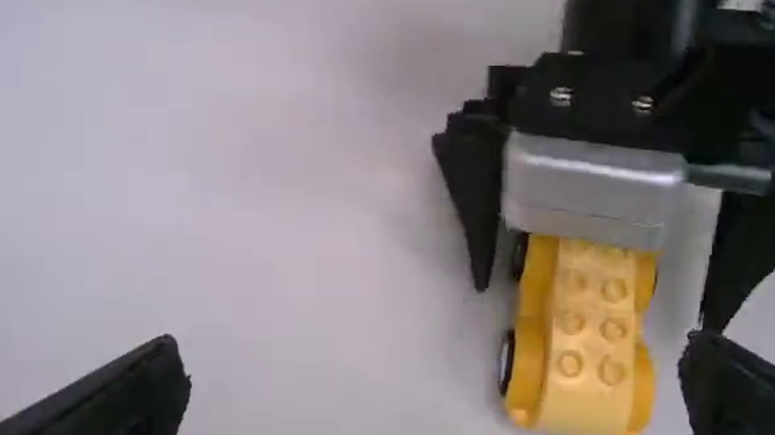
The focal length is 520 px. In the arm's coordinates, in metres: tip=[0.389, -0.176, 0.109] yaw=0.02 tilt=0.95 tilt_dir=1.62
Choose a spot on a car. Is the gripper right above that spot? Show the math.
Car: at (583, 355)
Spot straight below the gripper: (446, 411)
Gap right in the image ≈ 0.053 m
Gap up in the image ≈ 0.017 m
Image right, in the arm's axes = (cos(yaw), sin(yaw)) = (cos(0.02), sin(0.02)) = (1.000, 0.020)
Image up, in the arm's axes = (-sin(yaw), cos(yaw)) = (-0.020, 1.000)
Move = gap right * image right + gap up * image up = 0.053 * (1.000, 0.020) + 0.017 * (-0.020, 1.000) = (0.053, 0.018) m
Target = tip + move = (0.389, -0.176) + (0.053, 0.018) = (0.442, -0.158) m
Distance to move = sqrt(0.053^2 + 0.018^2) = 0.056 m
Lined up (within 0.02 m)? 0.056 >= 0.02, so no
